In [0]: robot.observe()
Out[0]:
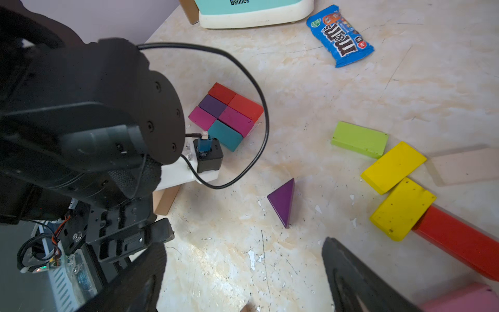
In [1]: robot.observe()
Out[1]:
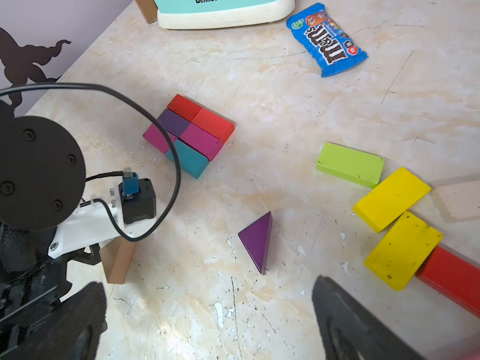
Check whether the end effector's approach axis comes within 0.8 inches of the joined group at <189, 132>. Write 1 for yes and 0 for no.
0
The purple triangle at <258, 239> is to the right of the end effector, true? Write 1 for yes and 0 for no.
1
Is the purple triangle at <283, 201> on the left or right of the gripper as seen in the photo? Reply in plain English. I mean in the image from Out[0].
Right!
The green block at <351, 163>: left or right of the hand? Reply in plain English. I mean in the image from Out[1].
The answer is right.
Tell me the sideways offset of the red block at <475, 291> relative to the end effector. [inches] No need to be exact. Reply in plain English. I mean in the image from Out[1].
Something like 8 inches right.
